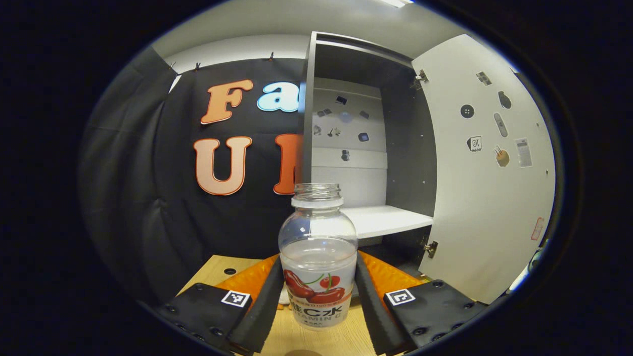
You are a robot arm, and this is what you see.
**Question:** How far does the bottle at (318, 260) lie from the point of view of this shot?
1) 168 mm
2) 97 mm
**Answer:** 2

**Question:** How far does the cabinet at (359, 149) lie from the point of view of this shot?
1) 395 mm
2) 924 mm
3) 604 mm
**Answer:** 3

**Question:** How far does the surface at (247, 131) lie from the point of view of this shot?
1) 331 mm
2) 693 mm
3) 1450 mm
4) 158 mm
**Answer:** 2

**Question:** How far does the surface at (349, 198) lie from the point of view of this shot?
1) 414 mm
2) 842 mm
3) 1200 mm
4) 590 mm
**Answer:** 4

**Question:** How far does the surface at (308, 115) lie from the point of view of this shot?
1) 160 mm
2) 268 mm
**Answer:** 2

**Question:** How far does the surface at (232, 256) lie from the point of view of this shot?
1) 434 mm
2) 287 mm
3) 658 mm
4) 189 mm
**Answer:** 3

